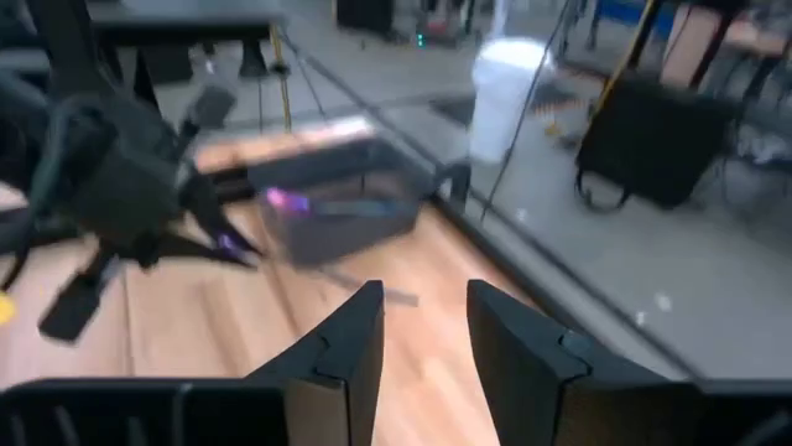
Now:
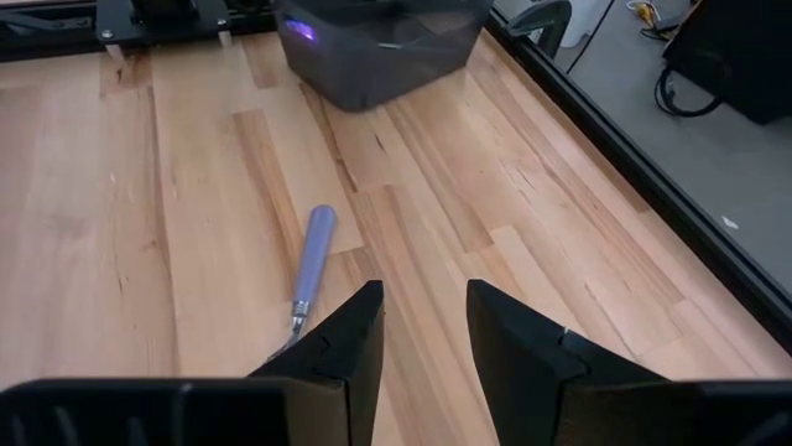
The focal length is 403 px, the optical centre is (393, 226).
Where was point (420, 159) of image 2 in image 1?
hidden
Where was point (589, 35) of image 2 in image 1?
[508, 150]
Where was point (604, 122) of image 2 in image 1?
[506, 255]
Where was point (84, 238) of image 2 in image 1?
hidden
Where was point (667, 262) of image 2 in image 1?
hidden
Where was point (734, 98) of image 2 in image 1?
[641, 188]
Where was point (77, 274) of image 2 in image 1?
out of view
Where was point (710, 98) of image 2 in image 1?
[620, 193]
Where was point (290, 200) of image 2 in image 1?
[248, 358]
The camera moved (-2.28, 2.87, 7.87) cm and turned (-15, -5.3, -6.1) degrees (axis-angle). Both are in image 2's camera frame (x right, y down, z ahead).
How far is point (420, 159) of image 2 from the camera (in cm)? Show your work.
Same point in image 1: hidden, so can't triangulate
Depth by eye ≈ 36.0 cm
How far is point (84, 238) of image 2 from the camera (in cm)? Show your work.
Same point in image 1: hidden, so can't triangulate
Depth by eye ≈ 28.3 cm
